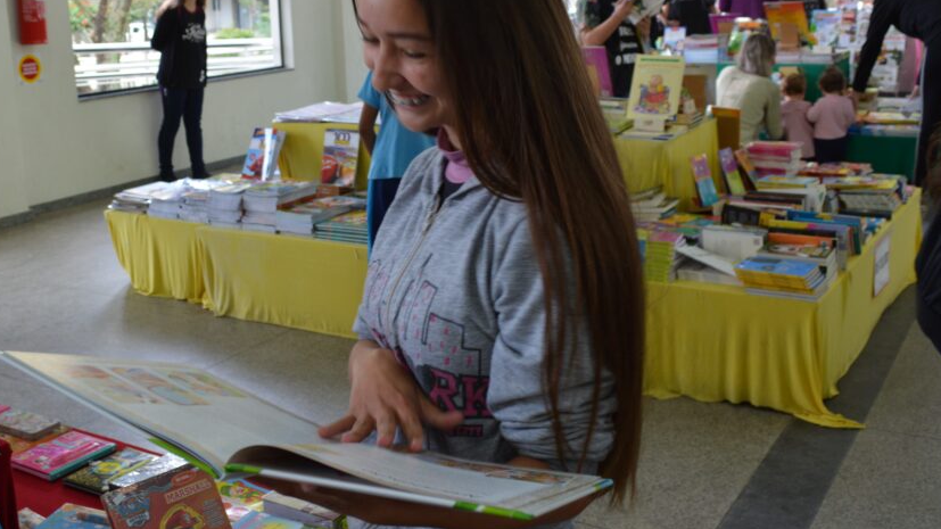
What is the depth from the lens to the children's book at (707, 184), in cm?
458.6
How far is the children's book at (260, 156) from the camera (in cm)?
602.3
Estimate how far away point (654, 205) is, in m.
4.47
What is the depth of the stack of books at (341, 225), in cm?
465.2
